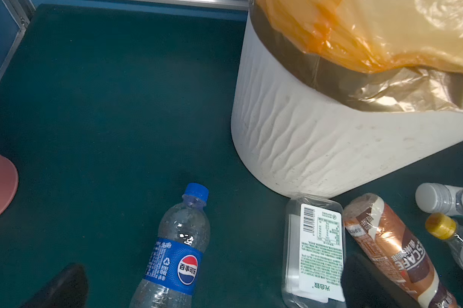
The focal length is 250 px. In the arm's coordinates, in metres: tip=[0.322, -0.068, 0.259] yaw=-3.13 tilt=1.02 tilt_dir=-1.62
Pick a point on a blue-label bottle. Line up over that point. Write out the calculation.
Blue-label bottle: pixel (173, 263)
Where the gripper would land: (187, 287)
Offset right in the image ~ -0.015 m
Offset up in the image ~ 0.019 m
Image right, in the arm's axes = (cos(yaw), sin(yaw)) = (cos(-3.13), sin(-3.13)) = (-1.000, -0.012)
Image up, in the arm's axes = (-sin(yaw), cos(yaw)) = (0.012, -1.000)
Move = offset right * image right + offset up * image up = -0.015 * (-1.000, -0.012) + 0.019 * (0.012, -1.000) = (0.015, -0.019) m
New position = tip + move = (0.322, -0.068) + (0.015, -0.019) = (0.337, -0.087) m
Length of the move = sqrt(0.015**2 + (-0.019)**2) = 0.024 m
Already lined up (within 0.02 m)? 0.024 >= 0.02, so no
